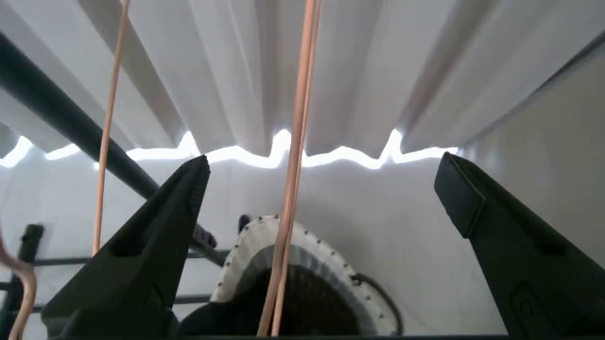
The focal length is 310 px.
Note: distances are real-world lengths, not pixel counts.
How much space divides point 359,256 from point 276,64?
0.710 metres

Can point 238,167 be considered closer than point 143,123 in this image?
No

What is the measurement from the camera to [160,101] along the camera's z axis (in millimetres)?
870

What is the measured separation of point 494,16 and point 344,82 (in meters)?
0.358

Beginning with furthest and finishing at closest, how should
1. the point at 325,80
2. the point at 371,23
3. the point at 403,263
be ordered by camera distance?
the point at 403,263, the point at 325,80, the point at 371,23

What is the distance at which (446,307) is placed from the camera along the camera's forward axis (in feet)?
3.363

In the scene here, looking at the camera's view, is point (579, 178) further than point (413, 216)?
No

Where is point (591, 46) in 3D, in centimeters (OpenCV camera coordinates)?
(73.4, -30.5, 75.9)

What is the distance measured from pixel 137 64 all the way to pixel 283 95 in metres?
0.370

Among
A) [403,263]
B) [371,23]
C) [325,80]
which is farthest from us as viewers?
[403,263]

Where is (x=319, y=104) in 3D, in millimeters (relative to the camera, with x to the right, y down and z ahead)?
(58, -186, 893)

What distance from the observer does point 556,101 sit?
86.1 cm

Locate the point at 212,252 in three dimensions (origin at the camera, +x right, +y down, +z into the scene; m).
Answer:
(-0.171, 0.165, 0.594)

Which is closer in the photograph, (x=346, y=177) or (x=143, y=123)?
(x=143, y=123)

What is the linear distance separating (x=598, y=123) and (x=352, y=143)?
0.675 metres

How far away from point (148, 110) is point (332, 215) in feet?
2.294

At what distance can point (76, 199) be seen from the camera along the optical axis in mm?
1080

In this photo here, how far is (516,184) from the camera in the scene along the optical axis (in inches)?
38.82

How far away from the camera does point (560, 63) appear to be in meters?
0.800

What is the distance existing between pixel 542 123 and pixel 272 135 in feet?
2.714

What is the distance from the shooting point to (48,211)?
1.058 m

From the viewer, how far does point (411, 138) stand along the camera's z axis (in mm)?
1129

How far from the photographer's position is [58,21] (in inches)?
23.81
